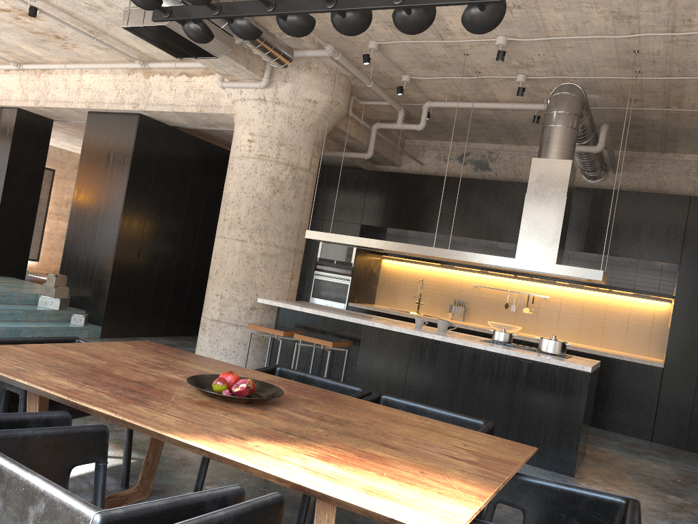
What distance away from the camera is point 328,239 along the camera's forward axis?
21.8 feet

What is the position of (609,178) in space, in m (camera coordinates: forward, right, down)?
(8.75, 3.76, -1.21)

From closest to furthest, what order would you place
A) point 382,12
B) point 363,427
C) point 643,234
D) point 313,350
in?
point 363,427
point 382,12
point 313,350
point 643,234

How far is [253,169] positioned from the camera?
22.6ft

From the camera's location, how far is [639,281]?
8431 millimetres

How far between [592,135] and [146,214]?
19.1 feet

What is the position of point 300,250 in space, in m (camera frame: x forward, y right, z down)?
(7.21, -0.58, -0.14)

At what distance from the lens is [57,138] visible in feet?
41.8

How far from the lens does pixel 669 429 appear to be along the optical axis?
722 centimetres

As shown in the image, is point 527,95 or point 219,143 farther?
point 219,143

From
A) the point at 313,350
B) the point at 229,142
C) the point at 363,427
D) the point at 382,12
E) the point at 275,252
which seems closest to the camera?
the point at 363,427

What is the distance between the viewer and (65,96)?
335 inches

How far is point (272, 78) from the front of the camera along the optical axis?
6650 millimetres

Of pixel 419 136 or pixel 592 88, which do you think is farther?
pixel 419 136

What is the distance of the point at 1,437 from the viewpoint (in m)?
1.85

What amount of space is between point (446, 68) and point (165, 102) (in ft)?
11.6

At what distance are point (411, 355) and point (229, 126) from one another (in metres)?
3.99

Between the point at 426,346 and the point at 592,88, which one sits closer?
the point at 426,346

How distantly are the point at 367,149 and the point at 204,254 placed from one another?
3.03 meters

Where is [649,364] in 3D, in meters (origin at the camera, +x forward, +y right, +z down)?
(7.41, 3.69, 1.26)

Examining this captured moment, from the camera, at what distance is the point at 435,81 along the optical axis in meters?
7.14

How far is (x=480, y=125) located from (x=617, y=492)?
536 centimetres

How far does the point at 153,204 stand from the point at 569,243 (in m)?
5.68
